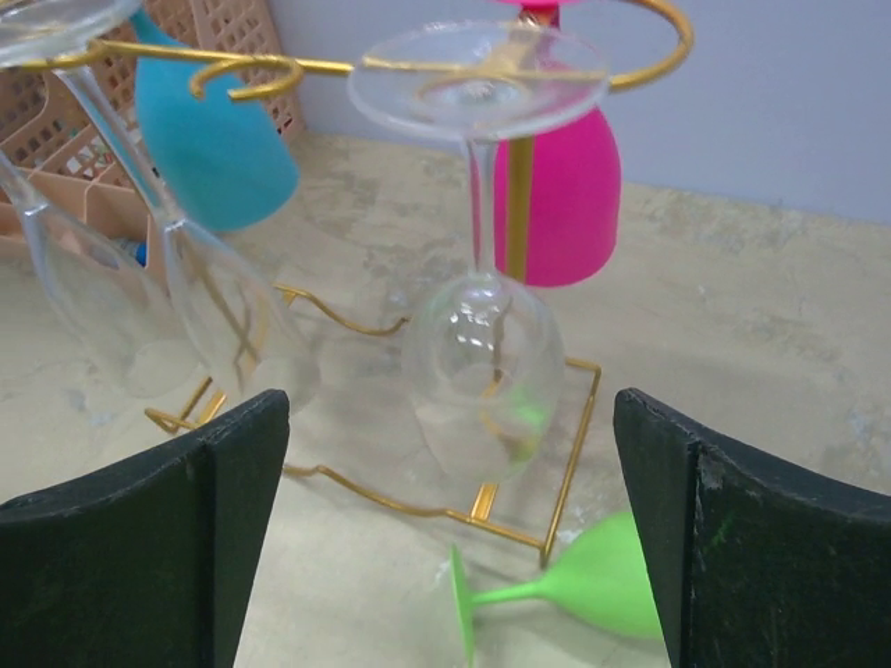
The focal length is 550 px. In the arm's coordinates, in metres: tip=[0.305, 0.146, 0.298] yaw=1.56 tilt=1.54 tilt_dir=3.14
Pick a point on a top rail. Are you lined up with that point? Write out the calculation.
Top rail: at (209, 59)
Where the gripper would land if lowered vertically: (489, 600)
Offset right in the picture ≈ -0.084 m
Offset up in the picture ≈ 0.122 m
Picture right, in the arm's axes = (cos(yaw), sin(yaw)) = (cos(1.56), sin(1.56)) = (0.011, 1.000)
Picture up, in the arm's axes = (-sin(yaw), cos(yaw)) = (-1.000, 0.011)
Move = offset right · picture right + offset up · picture up = -0.084 · (0.011, 1.000) + 0.122 · (-1.000, 0.011) = (-0.123, -0.083) m
Goal = tip + move = (0.305, 0.146) + (-0.123, -0.083) = (0.182, 0.063) m
Distance to move = √((-0.123)² + (-0.083)²) = 0.148 m
Lined up (within 0.02 m)? 0.148 ≥ 0.02, so no
